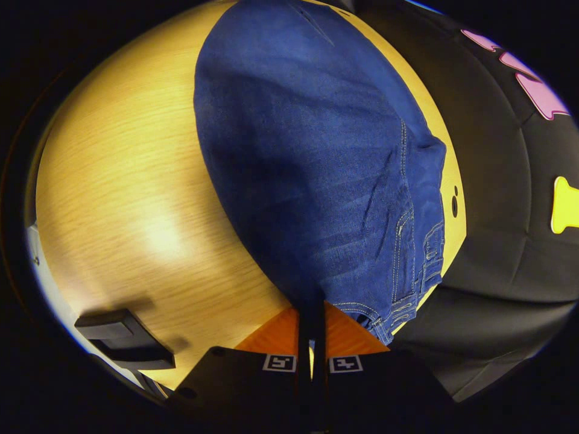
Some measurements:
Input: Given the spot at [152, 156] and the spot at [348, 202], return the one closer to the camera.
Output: the spot at [152, 156]
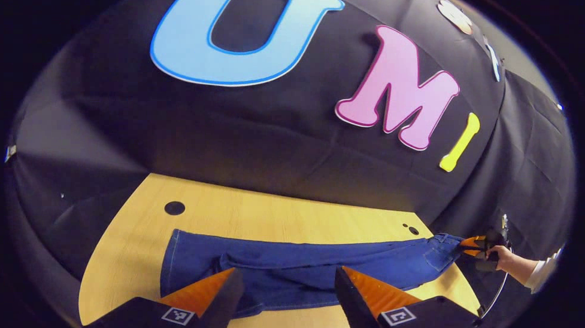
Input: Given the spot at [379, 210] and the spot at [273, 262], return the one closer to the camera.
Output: the spot at [273, 262]
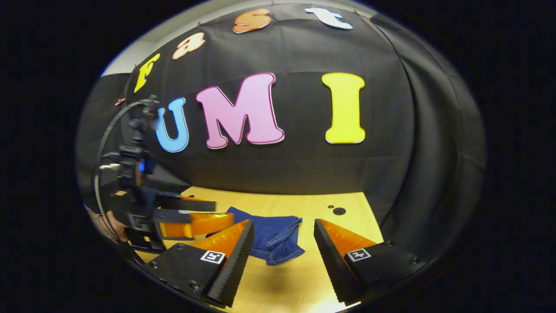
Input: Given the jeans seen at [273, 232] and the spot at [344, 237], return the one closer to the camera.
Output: the spot at [344, 237]
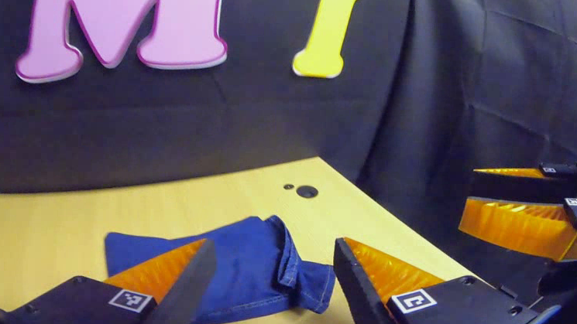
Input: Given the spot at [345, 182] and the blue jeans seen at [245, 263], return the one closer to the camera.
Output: the blue jeans seen at [245, 263]
